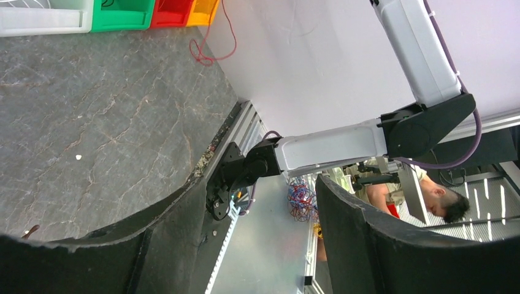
Question: Figure out whether the green bin at (119, 15) lies left or right of the hand. Answer in a sentence.
Answer: Relative to my fingers, the green bin at (119, 15) is on my left.

Question: Figure out whether the white bin at (67, 18) lies left or right of the hand. Answer in a sentence.
Answer: Relative to my fingers, the white bin at (67, 18) is on my left.

Question: How much approach distance remains between the fingertips and the green bin at (119, 15), in centimeters? Round it. Answer in a sentence.
Answer: Projected onto the approach axis, the distance from the fingertips to the green bin at (119, 15) comes to 32 cm.

Question: Along the gripper's forward direction, how far do the fingertips have left to the white bin at (67, 18), in centimeters? Round it. Answer in a sentence.
Answer: To be level with the white bin at (67, 18), the gripper must still advance 25 cm.

